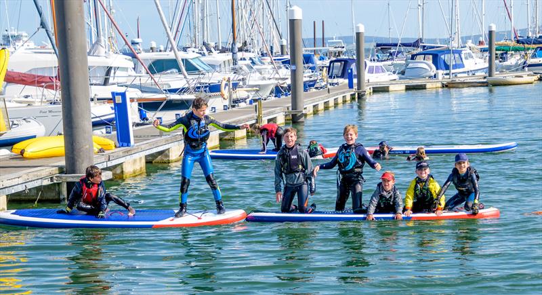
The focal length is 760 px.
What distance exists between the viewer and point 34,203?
45.5ft

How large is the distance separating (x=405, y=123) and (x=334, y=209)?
51.2ft

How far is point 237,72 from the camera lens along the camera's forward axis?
35.3 meters

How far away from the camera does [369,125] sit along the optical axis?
2745cm

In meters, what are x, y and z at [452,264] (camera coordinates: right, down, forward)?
(2.18, 1.40, 9.13)

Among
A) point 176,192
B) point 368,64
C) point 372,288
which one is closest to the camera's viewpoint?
point 372,288

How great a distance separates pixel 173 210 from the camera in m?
12.1

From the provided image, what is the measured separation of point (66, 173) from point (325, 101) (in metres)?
22.0

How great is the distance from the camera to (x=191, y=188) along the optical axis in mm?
15305

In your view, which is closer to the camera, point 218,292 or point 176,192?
point 218,292

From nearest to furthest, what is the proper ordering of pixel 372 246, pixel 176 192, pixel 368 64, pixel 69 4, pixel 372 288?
1. pixel 372 288
2. pixel 372 246
3. pixel 69 4
4. pixel 176 192
5. pixel 368 64

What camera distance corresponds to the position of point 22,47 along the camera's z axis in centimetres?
2694

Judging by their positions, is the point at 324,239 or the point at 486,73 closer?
the point at 324,239

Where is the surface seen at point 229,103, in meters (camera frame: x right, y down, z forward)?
(-1.58, -1.67, 28.92)

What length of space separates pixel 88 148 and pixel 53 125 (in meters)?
8.72

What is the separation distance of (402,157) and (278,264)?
9780 millimetres

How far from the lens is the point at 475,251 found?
966 centimetres

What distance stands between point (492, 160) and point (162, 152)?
790cm

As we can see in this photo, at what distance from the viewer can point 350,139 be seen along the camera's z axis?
11.0 metres

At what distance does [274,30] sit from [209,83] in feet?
107

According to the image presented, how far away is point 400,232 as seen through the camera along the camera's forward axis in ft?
35.0

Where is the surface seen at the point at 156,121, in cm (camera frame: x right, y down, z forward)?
(-166, -37, 1101)

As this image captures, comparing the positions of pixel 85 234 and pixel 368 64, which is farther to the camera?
pixel 368 64
